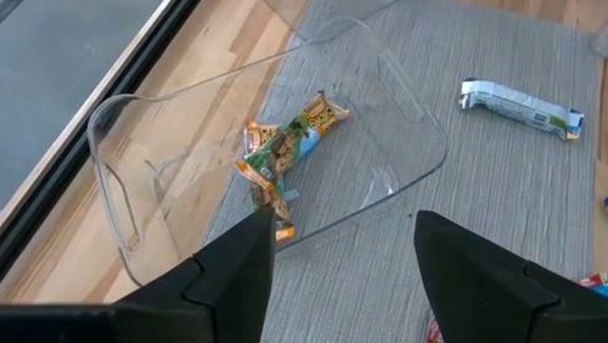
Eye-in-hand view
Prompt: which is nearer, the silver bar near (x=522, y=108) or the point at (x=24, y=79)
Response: The silver bar near (x=522, y=108).

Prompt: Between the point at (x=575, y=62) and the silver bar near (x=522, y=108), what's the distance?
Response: About 114mm, straight-line.

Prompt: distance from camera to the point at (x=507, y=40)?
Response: Its depth is about 480mm.

